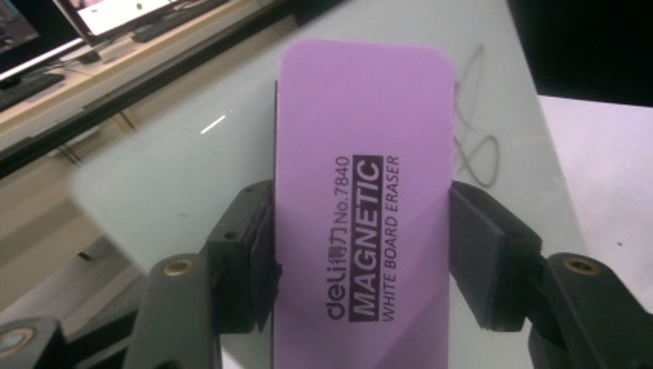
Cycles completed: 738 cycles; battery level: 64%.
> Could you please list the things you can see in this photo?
I can see a whiteboard eraser, dark gripper fingers, a pale tabletop, and a desk with screens in the background.
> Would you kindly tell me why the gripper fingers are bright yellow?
They are actually dark grey or black.
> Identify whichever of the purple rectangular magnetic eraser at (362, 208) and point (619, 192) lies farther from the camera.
point (619, 192)
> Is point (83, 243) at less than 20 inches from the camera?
no
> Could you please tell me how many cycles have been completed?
738 cycles.
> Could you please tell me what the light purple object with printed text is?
A magnetic whiteboard eraser.
